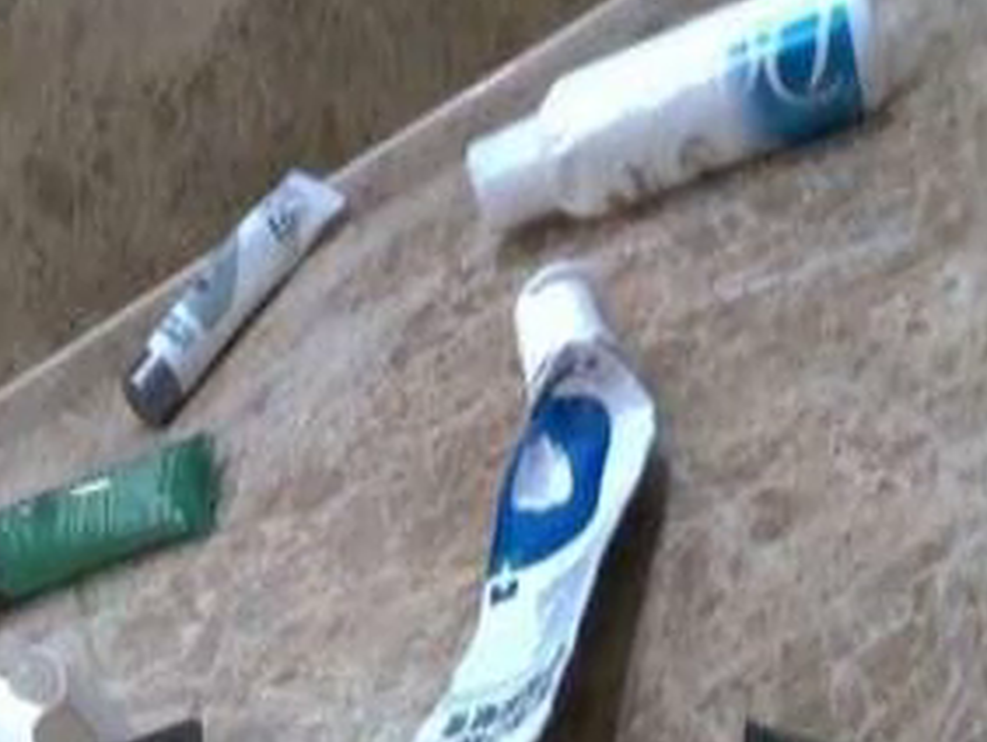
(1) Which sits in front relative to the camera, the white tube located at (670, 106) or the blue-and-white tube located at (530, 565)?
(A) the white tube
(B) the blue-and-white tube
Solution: B
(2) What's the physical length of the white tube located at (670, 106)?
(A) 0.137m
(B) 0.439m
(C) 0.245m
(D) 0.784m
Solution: A
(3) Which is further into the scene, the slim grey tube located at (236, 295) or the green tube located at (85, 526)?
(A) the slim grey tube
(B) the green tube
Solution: A
